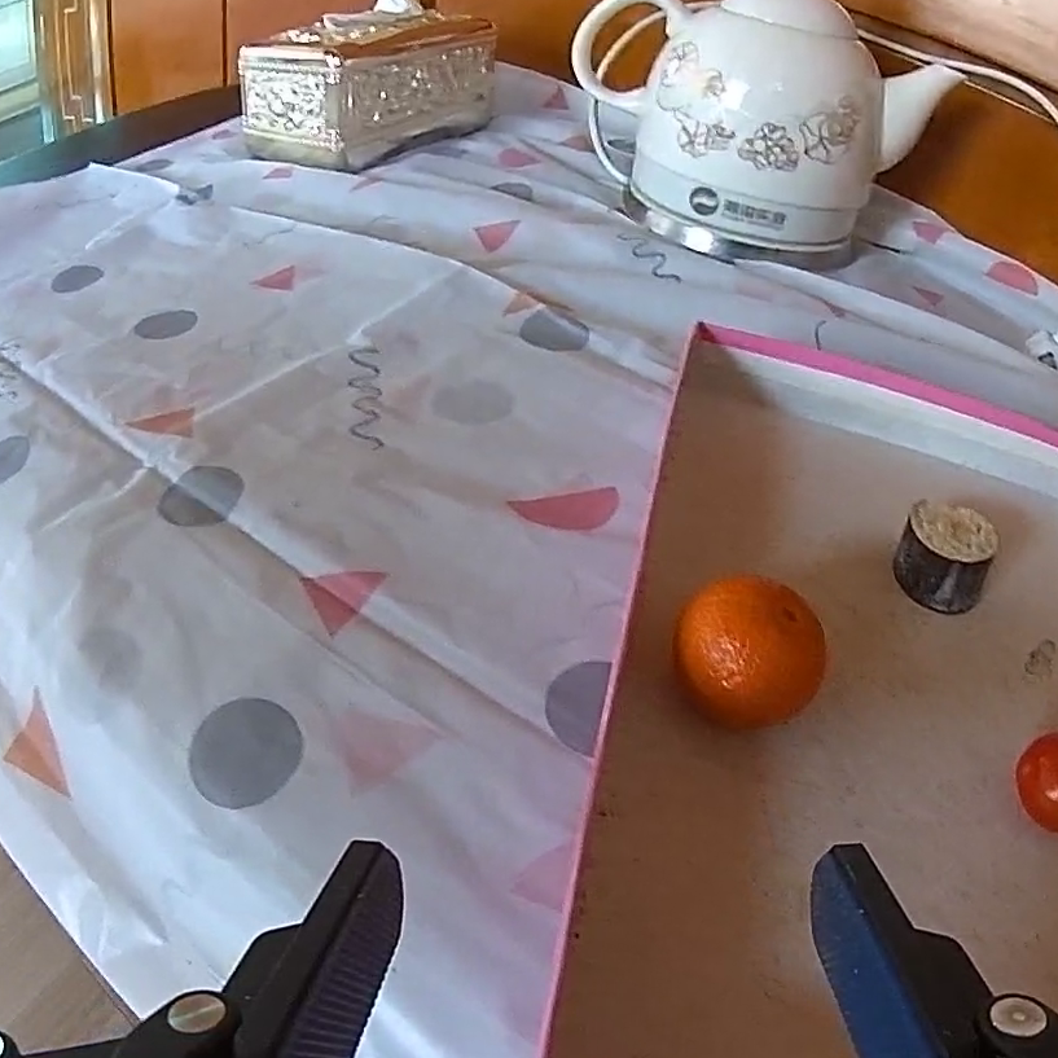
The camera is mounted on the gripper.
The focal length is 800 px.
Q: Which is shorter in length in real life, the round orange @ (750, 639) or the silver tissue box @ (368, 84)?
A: round orange
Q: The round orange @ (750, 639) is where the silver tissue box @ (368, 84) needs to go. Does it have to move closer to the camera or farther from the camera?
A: closer
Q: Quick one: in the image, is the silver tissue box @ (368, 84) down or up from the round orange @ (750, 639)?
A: up
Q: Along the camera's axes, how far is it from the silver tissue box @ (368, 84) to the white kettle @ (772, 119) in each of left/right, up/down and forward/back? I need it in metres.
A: 0.248 to the right; 0.090 down; 0.063 back
